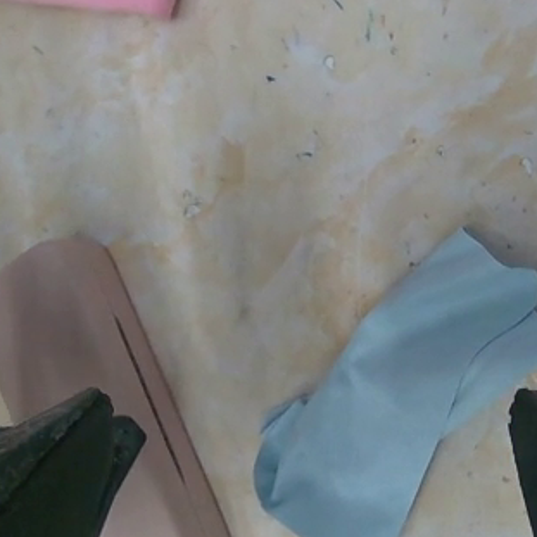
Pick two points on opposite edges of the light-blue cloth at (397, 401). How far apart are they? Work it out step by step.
Physical size ≈ 12.2 cm
Edges: (291, 529), (511, 267)
Size in pixels = √((511 − 291)² + (529 − 267)²) = 342 px
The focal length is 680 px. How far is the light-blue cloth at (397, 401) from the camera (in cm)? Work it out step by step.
Distance = focal length × physical size / size in pixels = 680 × 12.2 / 342 = 24.3 cm
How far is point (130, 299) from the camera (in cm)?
30.5
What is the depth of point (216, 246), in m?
0.282
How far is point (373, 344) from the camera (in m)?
0.249
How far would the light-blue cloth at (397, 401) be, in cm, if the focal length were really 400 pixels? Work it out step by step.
Distance = focal length × physical size / size in pixels = 400 × 12.2 / 342 = 14.3 cm
